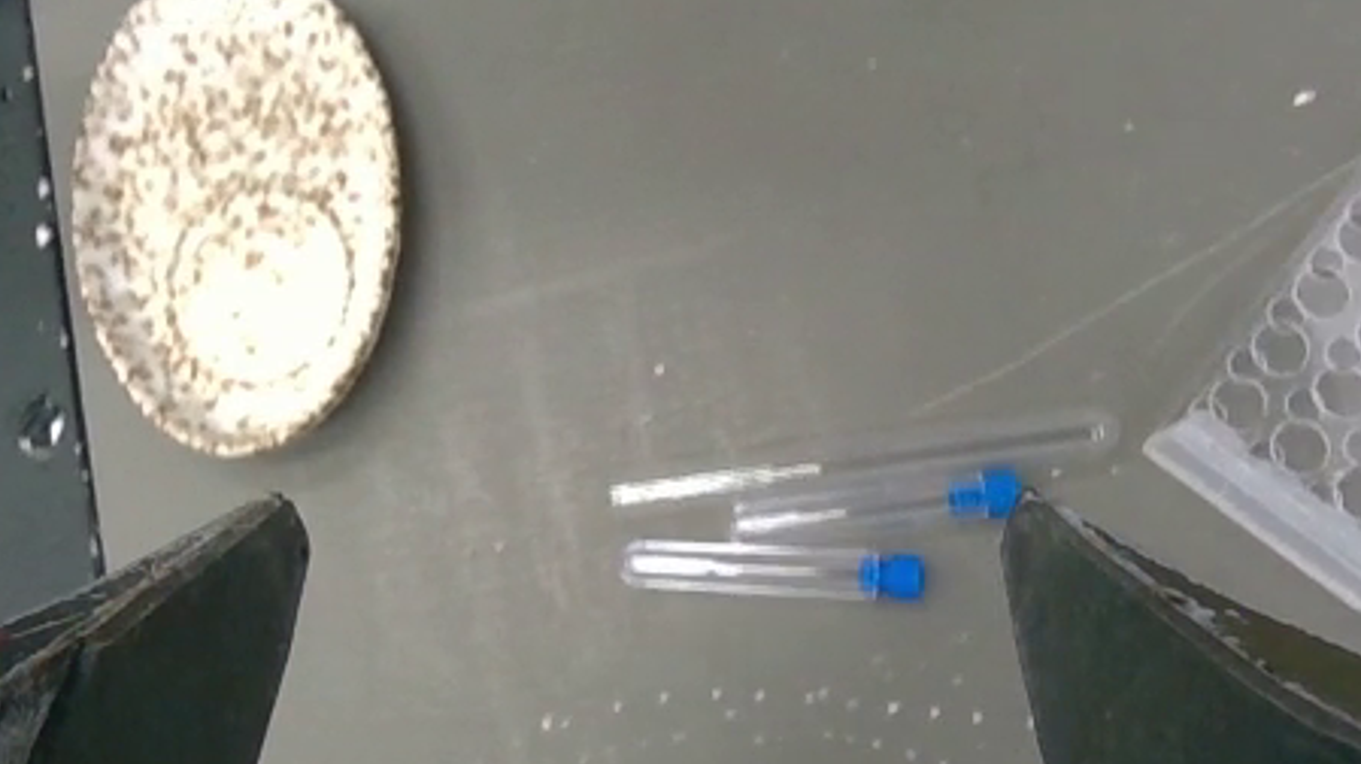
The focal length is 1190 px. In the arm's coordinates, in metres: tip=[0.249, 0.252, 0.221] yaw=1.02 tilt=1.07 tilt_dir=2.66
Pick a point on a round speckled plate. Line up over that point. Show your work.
Round speckled plate: pixel (234, 150)
Where the gripper would land: (742, 573)
Error right in the image ≈ -0.169 m
Error up in the image ≈ 0.138 m
Image right, in the arm's axes = (cos(yaw), sin(yaw)) = (cos(1.02), sin(1.02)) = (0.523, 0.852)
Image up, in the arm's axes = (-sin(yaw), cos(yaw)) = (-0.852, 0.523)
Move = error right × image right + error up × image up = -0.169 × (0.523, 0.852) + 0.138 × (-0.852, 0.523) = (-0.206, -0.072) m
Target = tip + move = (0.249, 0.252) + (-0.206, -0.072) = (0.043, 0.180) m
Distance to move = √((-0.206)² + (-0.072)²) = 0.218 m
Lined up to begin with (within 0.02 m)? 0.218 ≥ 0.02, so no
